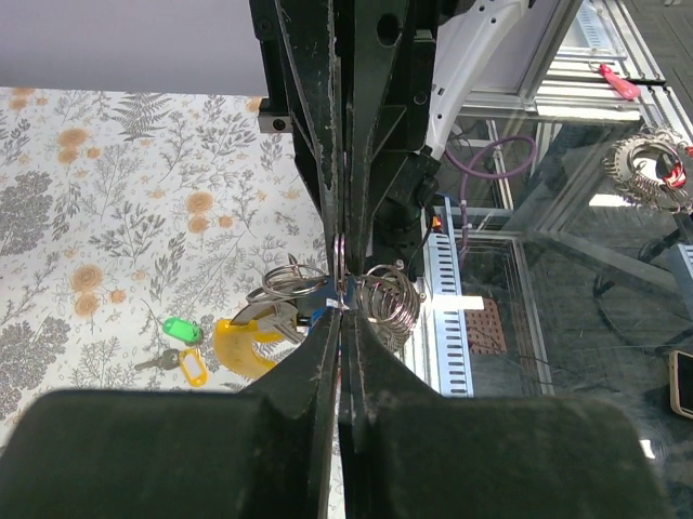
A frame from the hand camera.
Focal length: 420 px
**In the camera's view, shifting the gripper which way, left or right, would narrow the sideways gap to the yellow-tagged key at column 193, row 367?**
Left

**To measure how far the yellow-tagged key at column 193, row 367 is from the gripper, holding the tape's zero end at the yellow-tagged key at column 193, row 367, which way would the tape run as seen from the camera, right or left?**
Right

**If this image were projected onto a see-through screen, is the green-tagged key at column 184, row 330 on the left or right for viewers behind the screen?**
Right

